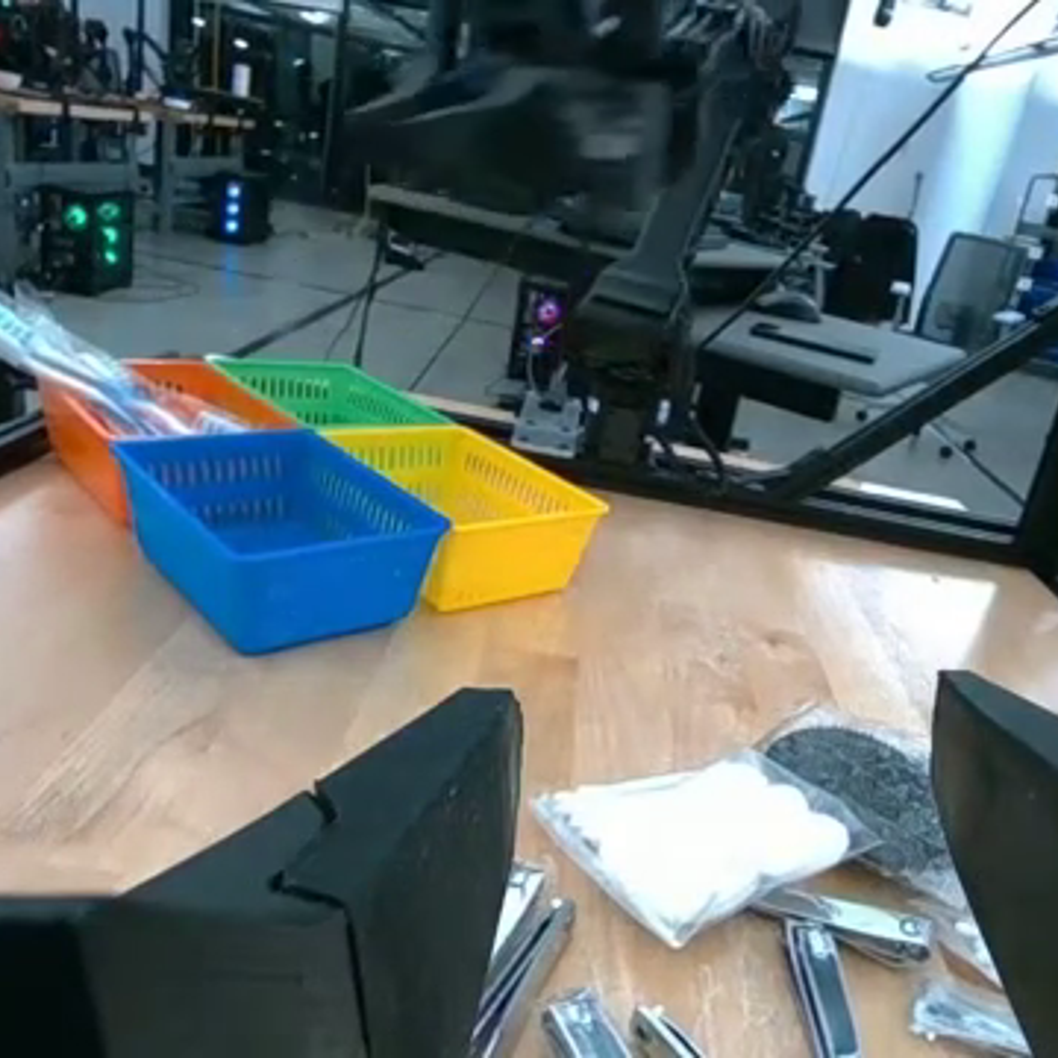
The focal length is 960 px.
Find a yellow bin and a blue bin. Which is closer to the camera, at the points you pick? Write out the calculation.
Yellow bin: at (551, 524), depth ≈ 52.2 cm
Blue bin: at (342, 559), depth ≈ 43.7 cm
Comparison: 43.7 < 52.2
Closer to the camera: blue bin
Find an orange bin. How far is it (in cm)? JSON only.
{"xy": [186, 377], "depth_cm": 64.6}
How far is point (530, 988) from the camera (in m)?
0.295
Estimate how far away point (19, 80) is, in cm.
371.6
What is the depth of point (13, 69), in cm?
367.4
